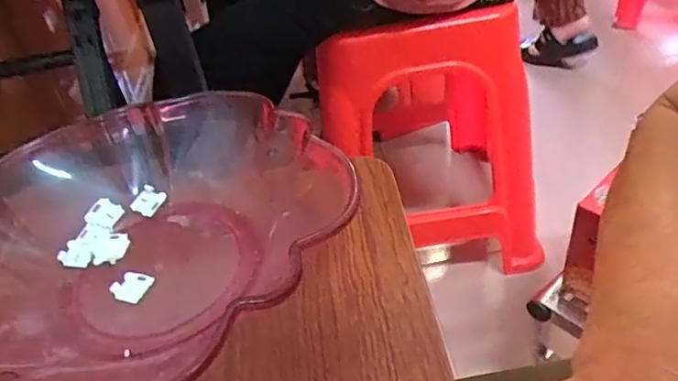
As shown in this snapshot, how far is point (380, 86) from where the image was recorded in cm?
80.7

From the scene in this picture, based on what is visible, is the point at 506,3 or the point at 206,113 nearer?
the point at 206,113

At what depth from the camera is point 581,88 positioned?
1.72 m

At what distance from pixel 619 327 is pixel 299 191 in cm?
20.1

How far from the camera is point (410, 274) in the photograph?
337 mm

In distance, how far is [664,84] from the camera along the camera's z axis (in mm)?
1803

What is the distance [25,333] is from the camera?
0.32 m

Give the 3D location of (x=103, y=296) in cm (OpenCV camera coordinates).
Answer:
(-14.5, 6.5, 34.3)

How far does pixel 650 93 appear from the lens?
178.8cm

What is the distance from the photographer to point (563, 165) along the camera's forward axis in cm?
182.1

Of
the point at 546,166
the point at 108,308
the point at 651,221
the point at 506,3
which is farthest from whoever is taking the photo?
the point at 546,166

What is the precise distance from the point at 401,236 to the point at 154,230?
173mm

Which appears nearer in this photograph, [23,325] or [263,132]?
[23,325]

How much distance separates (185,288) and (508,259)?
0.78 metres

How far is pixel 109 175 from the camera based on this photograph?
1.337 feet

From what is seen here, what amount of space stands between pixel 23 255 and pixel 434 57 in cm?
60.4

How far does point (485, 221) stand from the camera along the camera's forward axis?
945mm

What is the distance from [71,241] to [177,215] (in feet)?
0.23

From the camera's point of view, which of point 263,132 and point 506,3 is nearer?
point 263,132

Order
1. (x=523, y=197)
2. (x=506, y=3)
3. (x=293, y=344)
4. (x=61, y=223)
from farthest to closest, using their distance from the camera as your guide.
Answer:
1. (x=523, y=197)
2. (x=506, y=3)
3. (x=61, y=223)
4. (x=293, y=344)

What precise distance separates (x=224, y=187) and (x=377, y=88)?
464 millimetres

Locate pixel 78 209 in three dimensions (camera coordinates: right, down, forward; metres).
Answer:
(-0.186, 0.013, 0.397)

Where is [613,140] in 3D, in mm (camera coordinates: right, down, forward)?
(904, -164, 1837)
